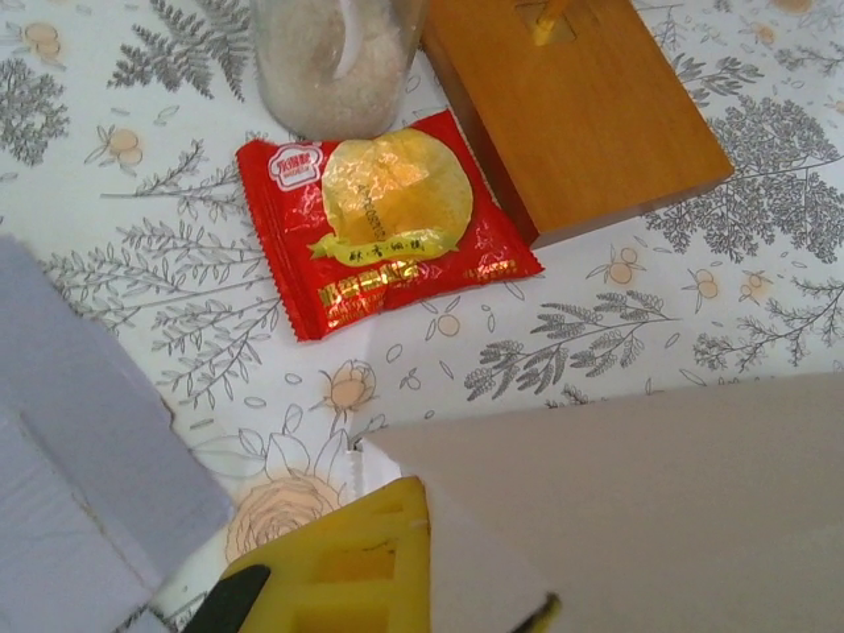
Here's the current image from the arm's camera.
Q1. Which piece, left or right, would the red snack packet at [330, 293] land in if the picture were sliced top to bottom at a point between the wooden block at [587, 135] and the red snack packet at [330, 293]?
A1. left

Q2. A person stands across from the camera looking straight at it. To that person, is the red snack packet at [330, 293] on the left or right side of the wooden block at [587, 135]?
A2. right

